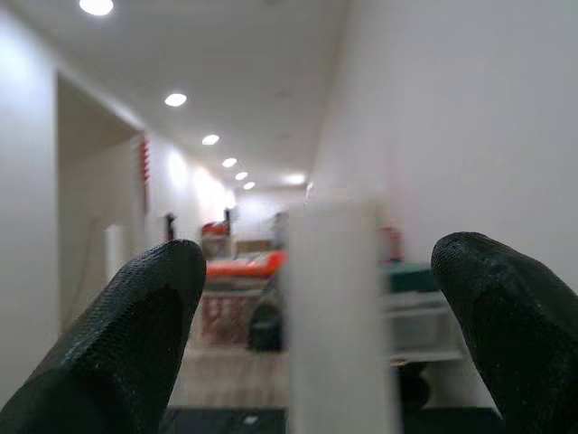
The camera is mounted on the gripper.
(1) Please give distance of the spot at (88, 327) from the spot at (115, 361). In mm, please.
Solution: Straight line: 7 mm.
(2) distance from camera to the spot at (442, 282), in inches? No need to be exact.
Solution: 4 in from the camera.
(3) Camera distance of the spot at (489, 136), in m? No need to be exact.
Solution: Approximately 0.80 m.
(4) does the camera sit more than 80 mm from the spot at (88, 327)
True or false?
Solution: False.
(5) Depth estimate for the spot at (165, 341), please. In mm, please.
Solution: About 73 mm from the camera.
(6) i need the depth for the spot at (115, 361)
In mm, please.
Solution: The camera is 60 mm from the spot at (115, 361).
